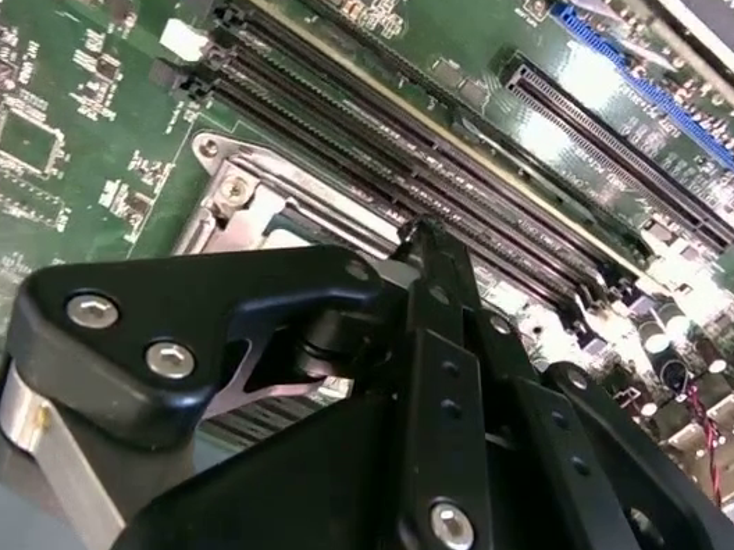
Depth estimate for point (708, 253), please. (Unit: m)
approx. 0.177 metres
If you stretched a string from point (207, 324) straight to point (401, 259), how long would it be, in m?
approx. 0.077 metres
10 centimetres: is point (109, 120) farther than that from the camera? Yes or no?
yes
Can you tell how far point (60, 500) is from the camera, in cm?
approx. 7.6 centimetres
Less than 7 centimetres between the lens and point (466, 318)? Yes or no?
no
